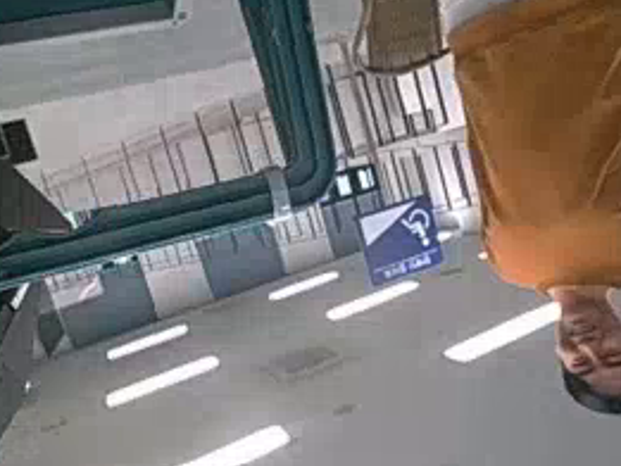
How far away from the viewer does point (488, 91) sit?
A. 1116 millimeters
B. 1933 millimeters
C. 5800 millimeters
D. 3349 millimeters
A
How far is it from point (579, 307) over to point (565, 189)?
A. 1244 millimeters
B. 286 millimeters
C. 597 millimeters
B
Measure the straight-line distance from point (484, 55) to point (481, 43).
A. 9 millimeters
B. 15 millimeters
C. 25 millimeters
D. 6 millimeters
C
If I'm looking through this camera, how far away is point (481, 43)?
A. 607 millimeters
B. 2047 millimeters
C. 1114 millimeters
C
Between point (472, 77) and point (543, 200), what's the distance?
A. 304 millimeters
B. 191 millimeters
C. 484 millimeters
A
